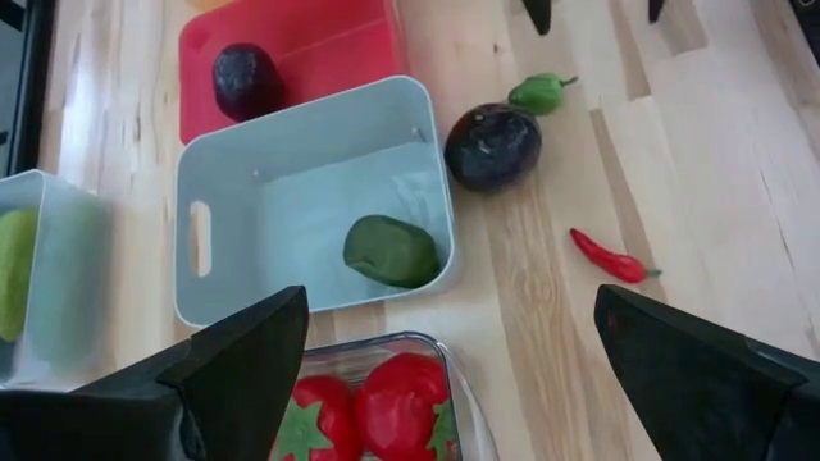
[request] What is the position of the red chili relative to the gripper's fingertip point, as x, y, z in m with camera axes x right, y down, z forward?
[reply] (0.126, 0.002, 0.158)
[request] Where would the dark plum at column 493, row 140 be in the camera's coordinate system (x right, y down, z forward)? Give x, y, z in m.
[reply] (0.051, -0.060, 0.264)
